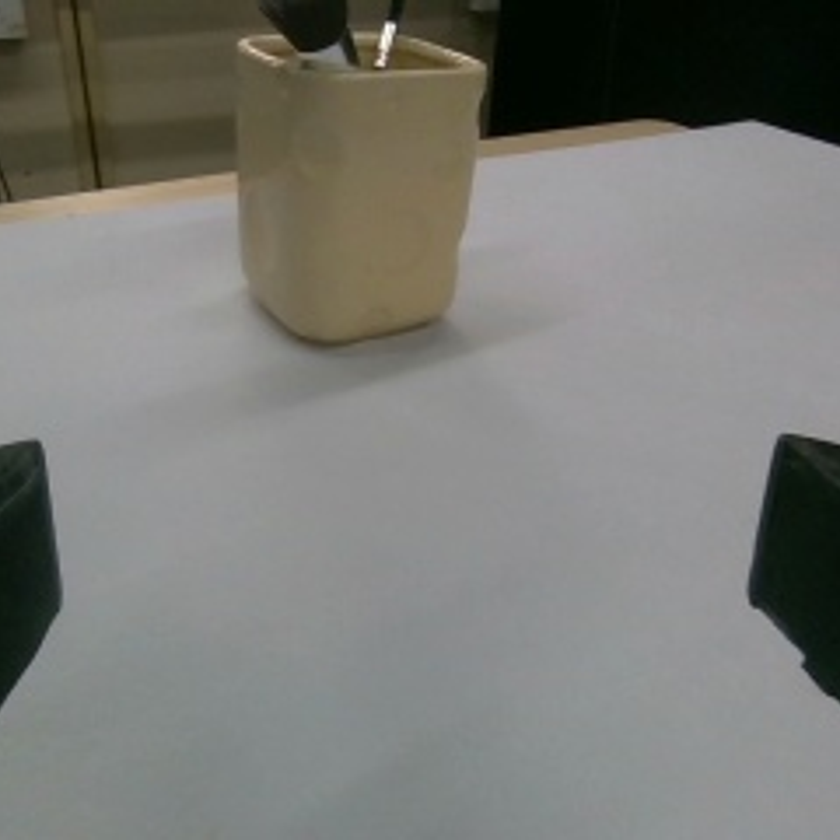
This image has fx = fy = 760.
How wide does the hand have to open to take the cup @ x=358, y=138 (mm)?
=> 95 mm
